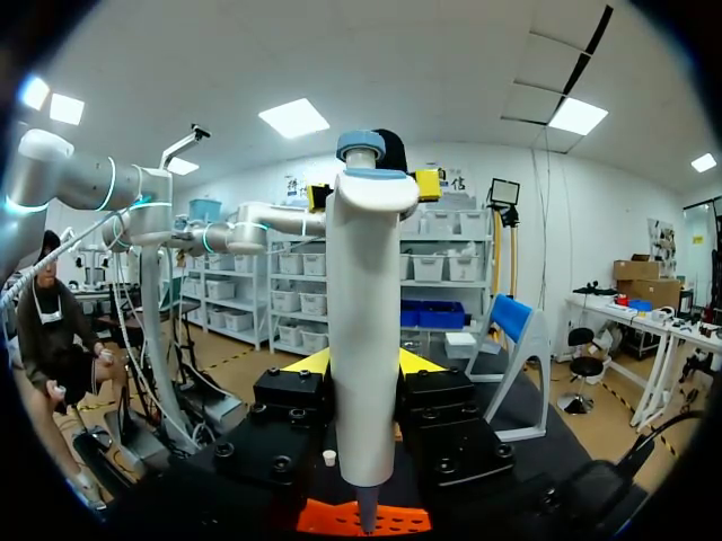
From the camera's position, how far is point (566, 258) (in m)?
2.148

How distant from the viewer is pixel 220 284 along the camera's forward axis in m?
2.896

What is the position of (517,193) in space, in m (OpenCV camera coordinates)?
(1.318, -0.610, 1.705)

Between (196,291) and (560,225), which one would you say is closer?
(560,225)

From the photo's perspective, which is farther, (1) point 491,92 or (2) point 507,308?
(1) point 491,92

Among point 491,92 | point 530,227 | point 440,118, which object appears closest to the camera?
point 491,92

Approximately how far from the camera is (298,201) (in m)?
3.074

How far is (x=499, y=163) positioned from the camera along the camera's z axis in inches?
94.61

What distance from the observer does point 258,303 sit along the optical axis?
9.361 ft

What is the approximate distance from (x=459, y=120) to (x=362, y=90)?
1076 millimetres

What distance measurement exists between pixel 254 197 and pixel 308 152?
1.110 metres

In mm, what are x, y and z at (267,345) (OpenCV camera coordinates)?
(-1285, 1080, 2813)

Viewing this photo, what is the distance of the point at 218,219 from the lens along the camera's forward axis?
332.2 cm

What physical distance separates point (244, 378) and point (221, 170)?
3.334 m

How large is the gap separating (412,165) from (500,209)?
4.234ft

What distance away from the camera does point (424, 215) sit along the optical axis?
2.281 metres

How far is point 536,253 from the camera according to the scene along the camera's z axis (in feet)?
7.454

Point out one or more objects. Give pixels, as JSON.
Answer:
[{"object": "white pipette", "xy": [368, 339]}]
